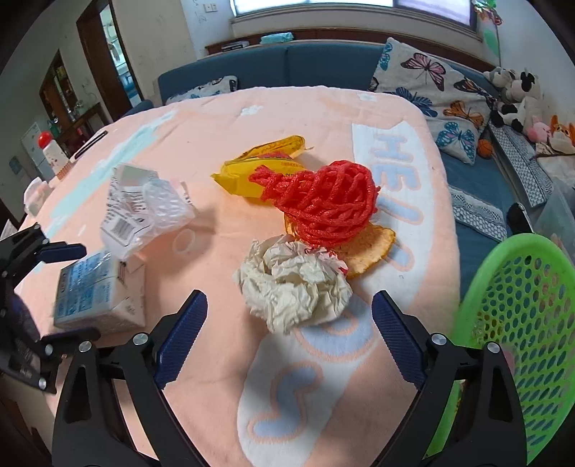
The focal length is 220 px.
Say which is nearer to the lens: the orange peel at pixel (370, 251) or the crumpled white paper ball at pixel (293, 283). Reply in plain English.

The crumpled white paper ball, by the look of it.

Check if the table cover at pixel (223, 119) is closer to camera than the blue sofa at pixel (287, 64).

yep

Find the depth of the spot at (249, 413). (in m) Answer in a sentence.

It's roughly 0.101 m from the lens.

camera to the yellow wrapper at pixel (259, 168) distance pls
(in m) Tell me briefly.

0.130 m or so.

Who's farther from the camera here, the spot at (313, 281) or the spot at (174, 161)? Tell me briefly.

Probably the spot at (174, 161).

